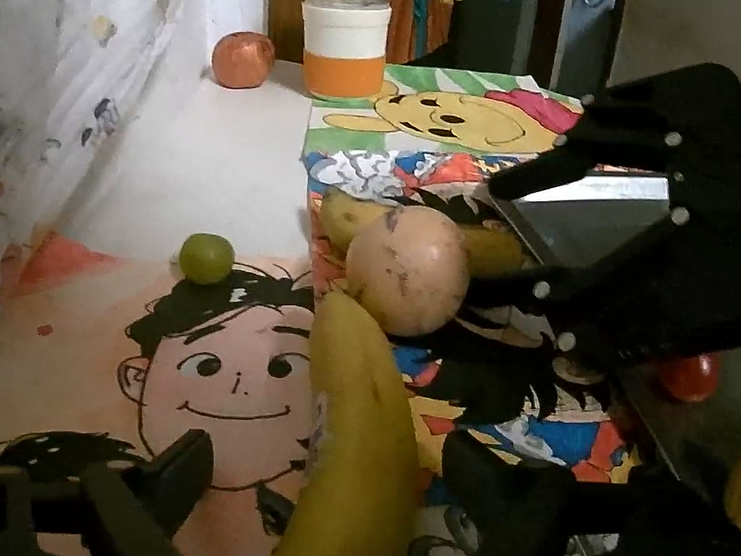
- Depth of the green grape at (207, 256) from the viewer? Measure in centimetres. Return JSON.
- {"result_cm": 23.1}
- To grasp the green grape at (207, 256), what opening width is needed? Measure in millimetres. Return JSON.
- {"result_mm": 26}
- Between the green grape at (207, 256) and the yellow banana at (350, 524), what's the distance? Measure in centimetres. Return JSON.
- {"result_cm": 14.8}
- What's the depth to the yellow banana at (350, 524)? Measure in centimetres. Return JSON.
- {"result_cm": 12.0}
